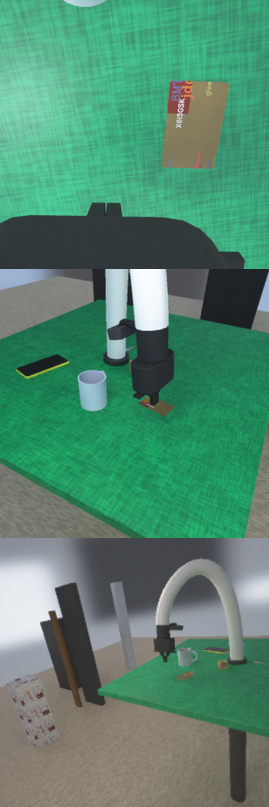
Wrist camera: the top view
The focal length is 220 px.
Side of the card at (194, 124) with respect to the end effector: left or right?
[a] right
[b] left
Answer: [a] right
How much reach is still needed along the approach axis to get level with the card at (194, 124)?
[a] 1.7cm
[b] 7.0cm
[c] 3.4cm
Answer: [b] 7.0cm
